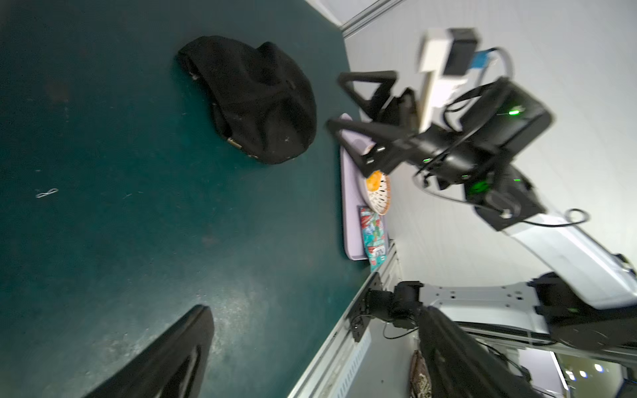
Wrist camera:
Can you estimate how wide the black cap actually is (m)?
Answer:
approx. 0.149 m
